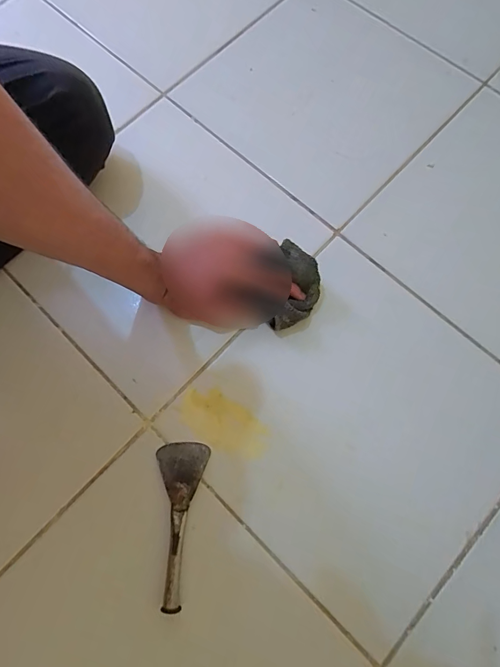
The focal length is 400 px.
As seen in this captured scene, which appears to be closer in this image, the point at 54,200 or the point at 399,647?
the point at 54,200

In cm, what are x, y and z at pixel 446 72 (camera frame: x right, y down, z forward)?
(25.1, -33.4, 50.2)

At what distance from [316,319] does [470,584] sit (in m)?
0.28

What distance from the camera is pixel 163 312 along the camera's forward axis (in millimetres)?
436

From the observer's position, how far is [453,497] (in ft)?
1.27

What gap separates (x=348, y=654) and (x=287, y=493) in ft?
0.45

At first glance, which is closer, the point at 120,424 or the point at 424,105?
the point at 120,424

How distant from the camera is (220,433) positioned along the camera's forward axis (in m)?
0.40

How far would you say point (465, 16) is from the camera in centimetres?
68.5

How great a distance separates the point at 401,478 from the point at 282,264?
0.795 feet

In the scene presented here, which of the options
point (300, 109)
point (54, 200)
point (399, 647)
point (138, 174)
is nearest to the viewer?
point (54, 200)

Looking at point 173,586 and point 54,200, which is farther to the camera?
point 173,586

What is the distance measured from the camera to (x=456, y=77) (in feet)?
1.63

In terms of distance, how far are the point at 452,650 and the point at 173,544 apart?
25.9 cm

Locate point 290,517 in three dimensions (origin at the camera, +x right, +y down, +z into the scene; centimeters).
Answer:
(3.9, 17.6, 38.7)

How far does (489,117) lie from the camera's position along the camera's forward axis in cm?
48.6

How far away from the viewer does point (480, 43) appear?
70.7cm

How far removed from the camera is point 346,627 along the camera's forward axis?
1.175 ft

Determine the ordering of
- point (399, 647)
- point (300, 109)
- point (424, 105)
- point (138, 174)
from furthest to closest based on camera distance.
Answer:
point (300, 109), point (424, 105), point (138, 174), point (399, 647)

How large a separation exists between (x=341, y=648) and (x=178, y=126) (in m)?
0.58

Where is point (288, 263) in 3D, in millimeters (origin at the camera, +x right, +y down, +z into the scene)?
(39, -71, 400)

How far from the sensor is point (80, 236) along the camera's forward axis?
26.6 cm

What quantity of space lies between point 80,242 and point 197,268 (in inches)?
5.67
